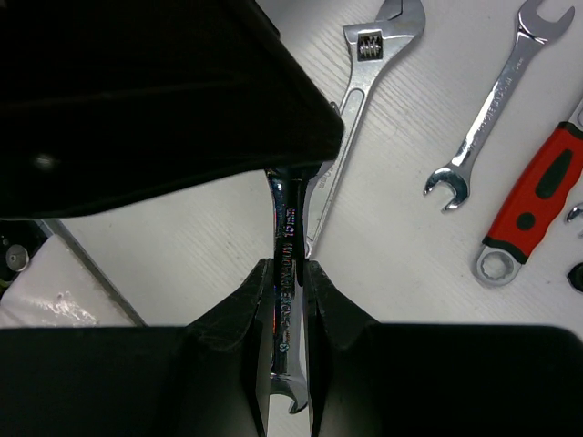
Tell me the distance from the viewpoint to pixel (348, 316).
About 85 millimeters from the camera.

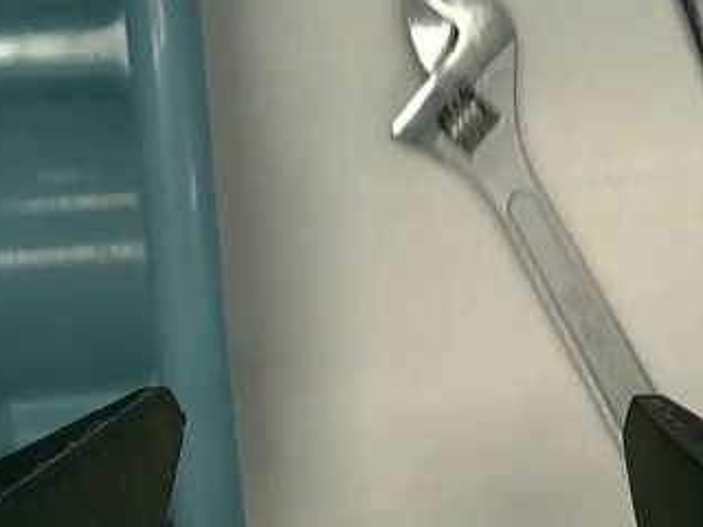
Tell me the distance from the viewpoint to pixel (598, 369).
About 342 millimeters from the camera.

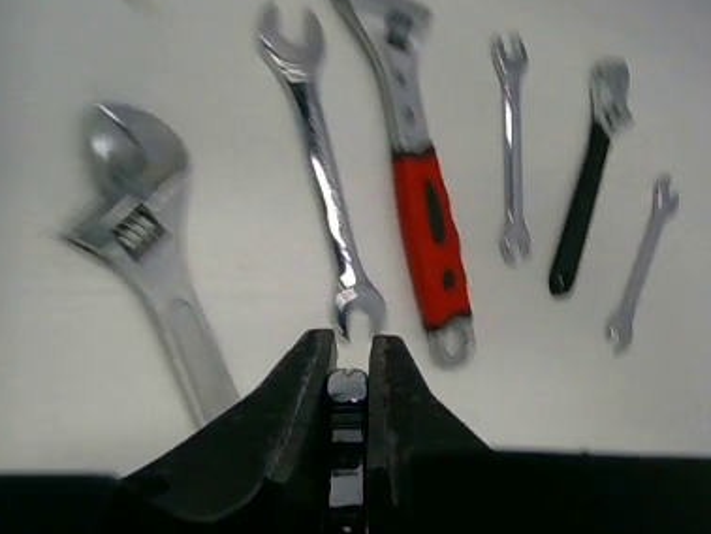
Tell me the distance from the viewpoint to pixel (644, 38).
About 580 millimeters from the camera.

